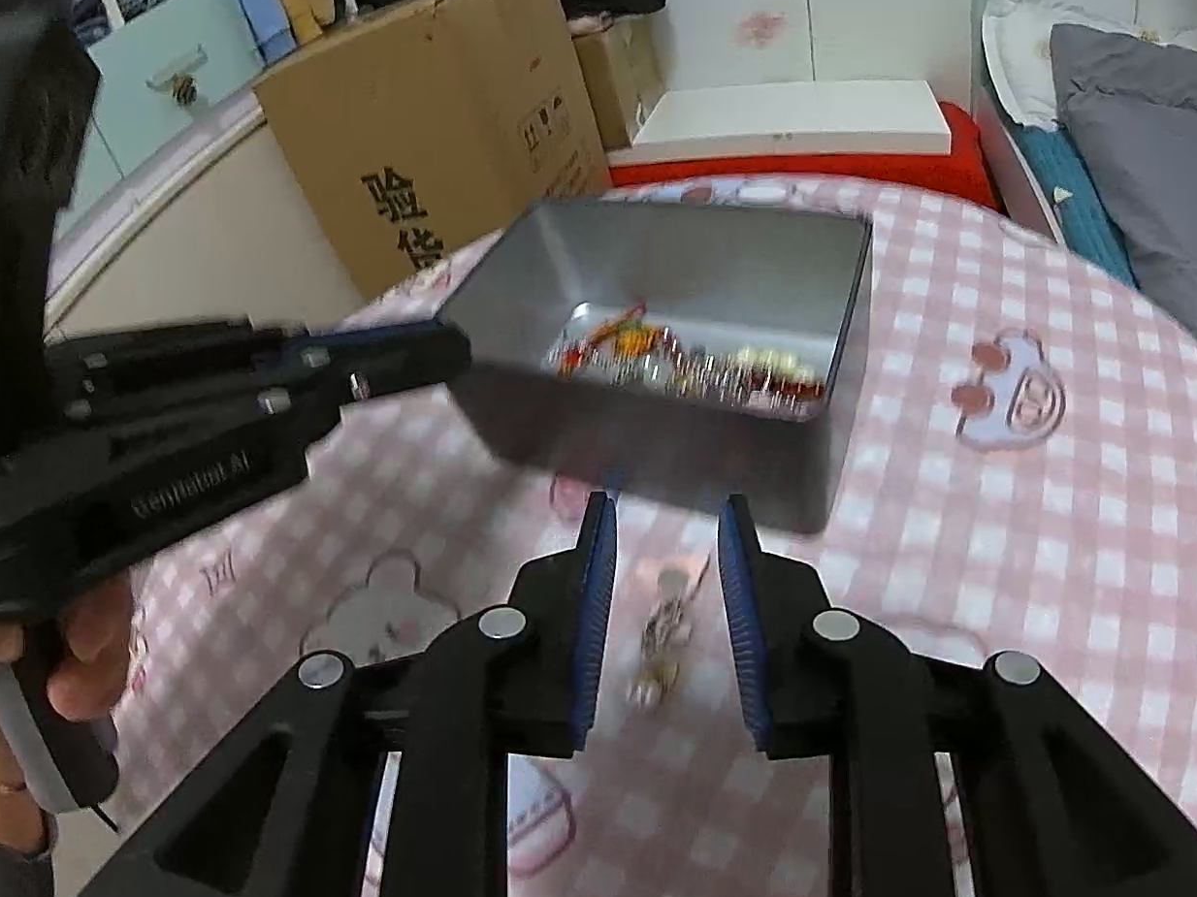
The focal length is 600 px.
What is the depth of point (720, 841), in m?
0.127
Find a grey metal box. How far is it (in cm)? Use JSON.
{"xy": [737, 275], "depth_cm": 24.1}
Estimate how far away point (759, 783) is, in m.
0.138
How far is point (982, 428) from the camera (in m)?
0.203
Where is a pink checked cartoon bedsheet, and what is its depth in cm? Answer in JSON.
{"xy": [1060, 482], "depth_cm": 17.9}
